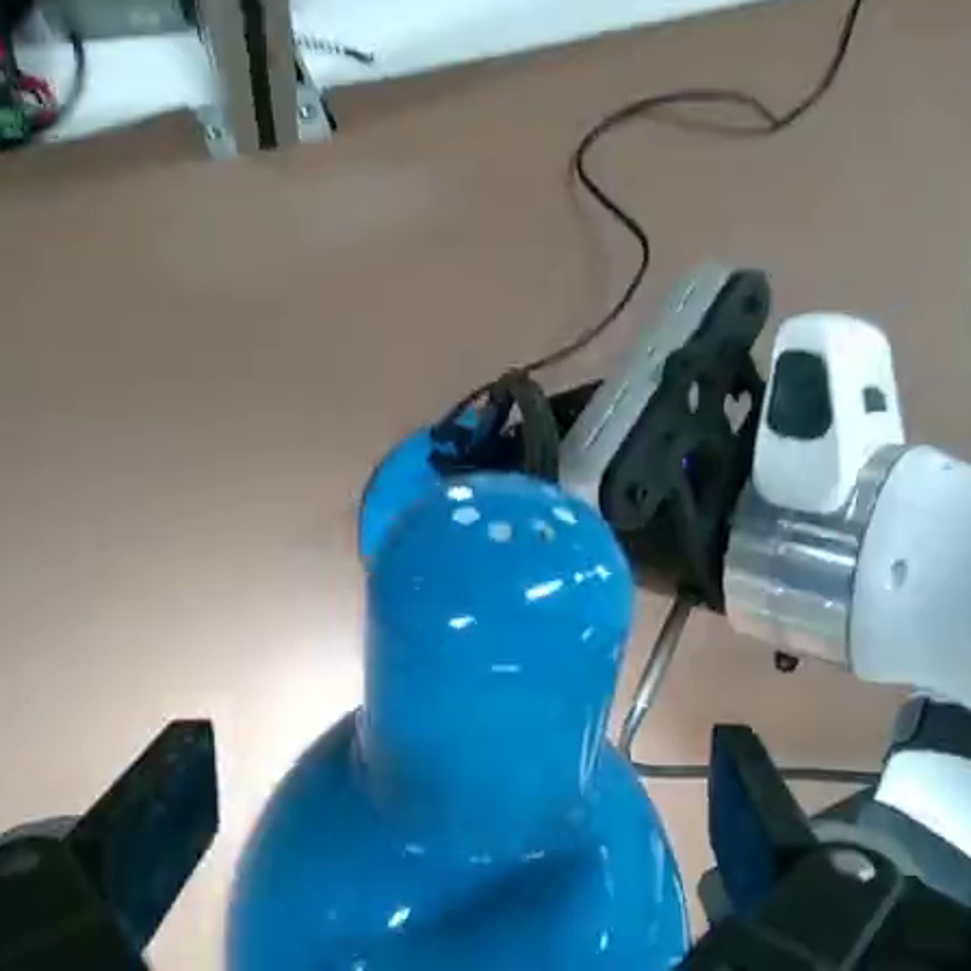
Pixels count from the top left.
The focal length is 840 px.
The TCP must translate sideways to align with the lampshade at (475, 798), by 0.3 cm to the right.
